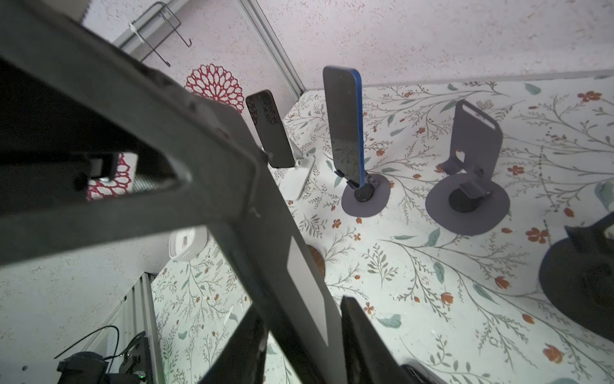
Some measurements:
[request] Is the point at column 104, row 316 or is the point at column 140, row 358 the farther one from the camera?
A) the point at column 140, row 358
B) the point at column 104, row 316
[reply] B
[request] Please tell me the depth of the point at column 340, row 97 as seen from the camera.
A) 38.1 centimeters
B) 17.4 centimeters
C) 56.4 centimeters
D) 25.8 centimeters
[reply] D
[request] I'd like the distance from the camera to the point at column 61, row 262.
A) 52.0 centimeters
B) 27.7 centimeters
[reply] A
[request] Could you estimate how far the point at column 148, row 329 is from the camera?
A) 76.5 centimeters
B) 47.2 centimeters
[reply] B
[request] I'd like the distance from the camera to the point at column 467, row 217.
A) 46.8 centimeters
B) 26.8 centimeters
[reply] B
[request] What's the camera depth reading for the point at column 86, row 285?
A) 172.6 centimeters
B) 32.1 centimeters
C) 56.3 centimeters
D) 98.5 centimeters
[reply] C
